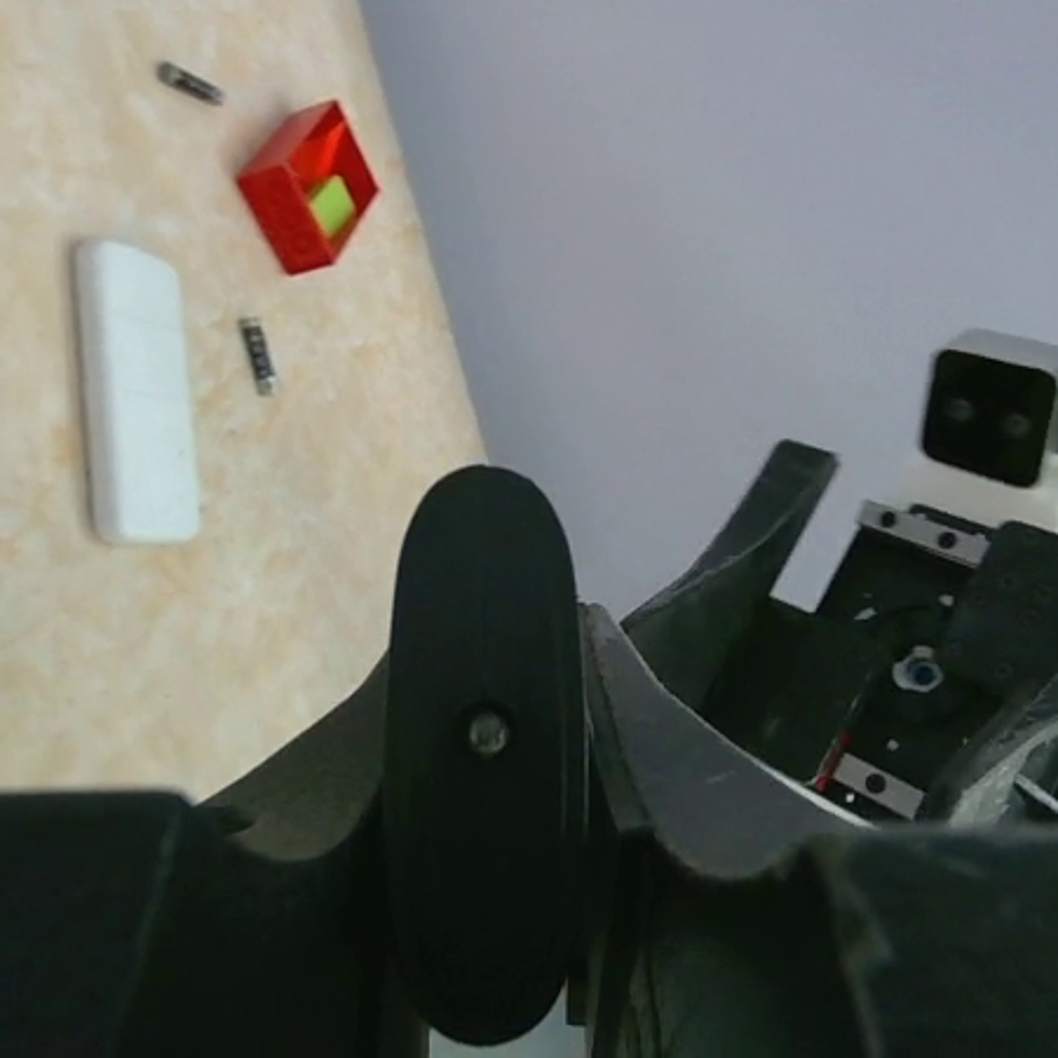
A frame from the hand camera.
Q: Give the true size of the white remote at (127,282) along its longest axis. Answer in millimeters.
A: 134 mm
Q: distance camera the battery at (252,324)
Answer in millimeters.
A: 554 mm
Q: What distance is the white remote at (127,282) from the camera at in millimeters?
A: 446 mm
